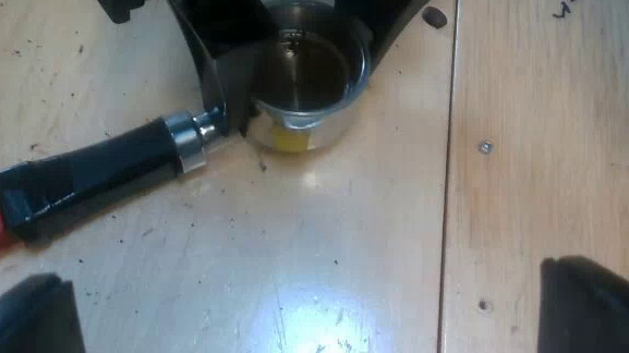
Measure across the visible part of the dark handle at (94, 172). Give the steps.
Physical span ≈ 7.1 cm
Edges: (1, 213), (172, 138)
Span in the image = √((172 − 1)² + (213 − 138)²) = 187 px
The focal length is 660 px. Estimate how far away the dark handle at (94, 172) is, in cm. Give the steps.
Distance = focal length × physical span / span in the image = 660 × 7.1 / 187 = 25.1 cm
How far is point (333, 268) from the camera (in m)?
0.28
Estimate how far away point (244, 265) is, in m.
0.28
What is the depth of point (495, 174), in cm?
29.4
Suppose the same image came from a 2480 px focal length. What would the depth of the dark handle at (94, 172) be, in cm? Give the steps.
Distance = focal length × physical span / span in the image = 2480 × 7.1 / 187 = 94.2 cm
